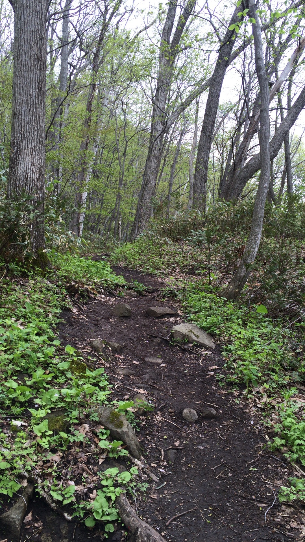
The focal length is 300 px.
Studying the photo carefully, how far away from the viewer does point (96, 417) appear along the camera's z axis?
96.8 inches

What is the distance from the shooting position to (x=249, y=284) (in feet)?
19.5

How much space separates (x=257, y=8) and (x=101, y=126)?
8481mm

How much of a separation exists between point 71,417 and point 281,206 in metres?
9.39

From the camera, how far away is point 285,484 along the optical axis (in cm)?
230

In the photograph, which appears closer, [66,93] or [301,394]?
[301,394]

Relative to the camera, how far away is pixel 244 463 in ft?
8.32

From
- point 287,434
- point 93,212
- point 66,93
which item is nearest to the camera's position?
point 287,434

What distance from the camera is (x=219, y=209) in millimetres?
9828

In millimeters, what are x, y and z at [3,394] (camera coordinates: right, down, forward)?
(-1130, 941, 2268)

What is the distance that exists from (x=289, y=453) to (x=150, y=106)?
20.3m

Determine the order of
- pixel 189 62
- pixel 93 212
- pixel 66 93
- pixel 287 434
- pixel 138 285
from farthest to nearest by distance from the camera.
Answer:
1. pixel 93 212
2. pixel 189 62
3. pixel 66 93
4. pixel 138 285
5. pixel 287 434

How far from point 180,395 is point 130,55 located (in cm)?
1303

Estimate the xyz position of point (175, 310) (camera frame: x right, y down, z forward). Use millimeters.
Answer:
(434, 757, 5691)

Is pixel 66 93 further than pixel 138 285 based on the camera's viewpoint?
Yes

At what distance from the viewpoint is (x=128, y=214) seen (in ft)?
79.3

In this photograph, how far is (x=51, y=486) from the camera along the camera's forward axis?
1.85 m

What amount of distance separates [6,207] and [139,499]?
4050mm

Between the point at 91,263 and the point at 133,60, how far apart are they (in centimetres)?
963

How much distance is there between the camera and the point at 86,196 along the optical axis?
529 inches

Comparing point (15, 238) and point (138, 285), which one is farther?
point (138, 285)

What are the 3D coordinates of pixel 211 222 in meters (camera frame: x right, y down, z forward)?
(1.91, -1.58, 9.68)

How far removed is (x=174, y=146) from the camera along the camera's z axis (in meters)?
25.7
